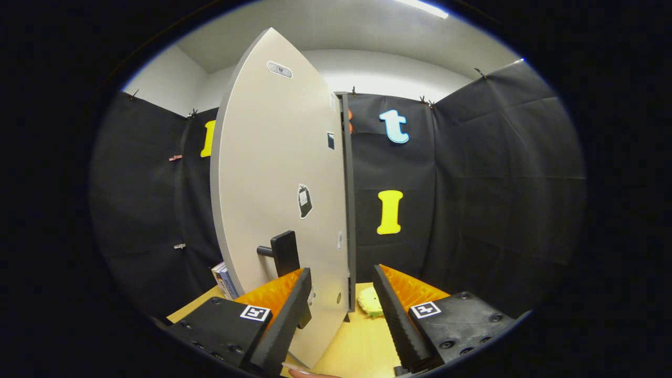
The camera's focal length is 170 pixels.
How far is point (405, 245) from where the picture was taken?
42.5 in
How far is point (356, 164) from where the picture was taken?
40.4 in
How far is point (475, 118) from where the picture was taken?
24.2 in
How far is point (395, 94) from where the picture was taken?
39.6 in
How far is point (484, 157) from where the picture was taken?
24.5 in
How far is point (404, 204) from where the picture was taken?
41.6 in
